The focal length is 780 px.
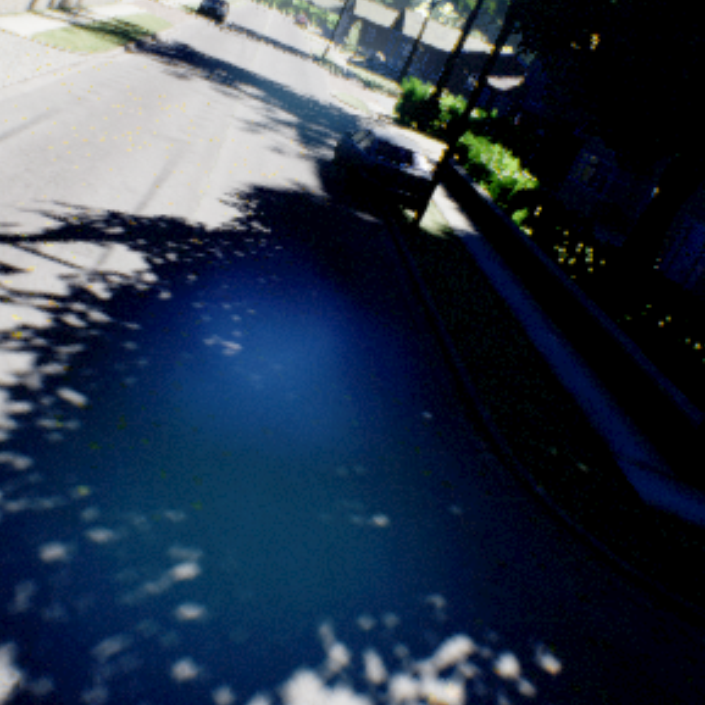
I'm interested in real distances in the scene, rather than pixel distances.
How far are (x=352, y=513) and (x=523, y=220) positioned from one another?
15.1 meters

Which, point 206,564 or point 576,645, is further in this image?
point 576,645

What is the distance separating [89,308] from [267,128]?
1606 centimetres

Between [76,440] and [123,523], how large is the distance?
99 cm

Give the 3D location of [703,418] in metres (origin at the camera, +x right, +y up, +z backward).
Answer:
(4.97, -0.80, -12.01)

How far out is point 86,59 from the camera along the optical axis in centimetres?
2141

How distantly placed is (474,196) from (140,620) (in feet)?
67.1

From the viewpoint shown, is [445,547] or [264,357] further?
[264,357]

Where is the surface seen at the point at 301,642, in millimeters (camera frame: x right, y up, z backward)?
(-398, -2001, -6072)

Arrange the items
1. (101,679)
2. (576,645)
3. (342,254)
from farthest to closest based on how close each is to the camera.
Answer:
(342,254) → (576,645) → (101,679)

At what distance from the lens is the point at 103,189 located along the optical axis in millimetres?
12439

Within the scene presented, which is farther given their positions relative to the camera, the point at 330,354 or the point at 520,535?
the point at 330,354

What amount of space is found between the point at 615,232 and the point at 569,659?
30306 mm

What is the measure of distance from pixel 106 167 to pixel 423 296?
246 inches

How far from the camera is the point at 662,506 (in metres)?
10.8

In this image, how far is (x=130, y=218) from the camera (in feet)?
38.8

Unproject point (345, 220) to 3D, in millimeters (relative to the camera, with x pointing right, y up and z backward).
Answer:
(-190, 3045, -17330)

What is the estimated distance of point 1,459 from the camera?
20.3 feet

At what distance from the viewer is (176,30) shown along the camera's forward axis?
37.9 meters

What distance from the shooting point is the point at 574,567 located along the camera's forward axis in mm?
8686

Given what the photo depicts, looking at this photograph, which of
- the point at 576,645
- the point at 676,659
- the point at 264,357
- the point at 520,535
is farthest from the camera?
the point at 264,357

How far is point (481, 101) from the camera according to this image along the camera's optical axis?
60.5 meters

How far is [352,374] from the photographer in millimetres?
10434
